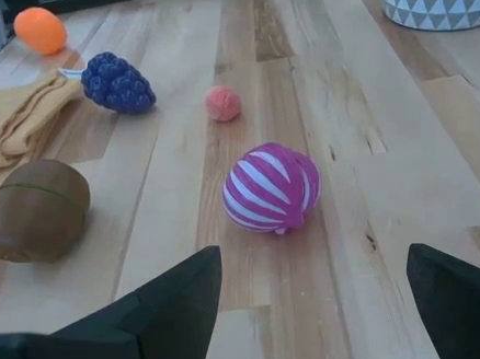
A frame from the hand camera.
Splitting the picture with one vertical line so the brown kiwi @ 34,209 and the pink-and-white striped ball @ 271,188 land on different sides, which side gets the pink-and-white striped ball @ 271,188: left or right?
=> Right
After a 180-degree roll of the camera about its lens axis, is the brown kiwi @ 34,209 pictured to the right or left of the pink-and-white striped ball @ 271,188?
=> Right
